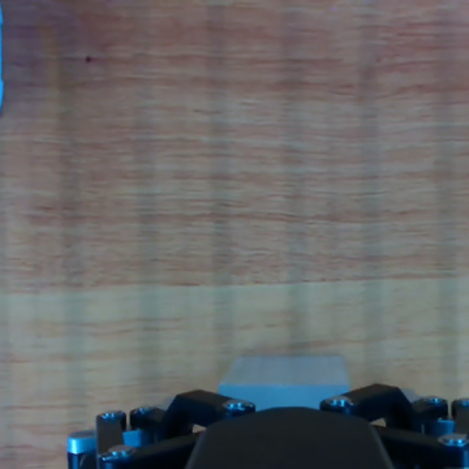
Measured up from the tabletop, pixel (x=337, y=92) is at 0.0cm.
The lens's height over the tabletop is 31.6cm.
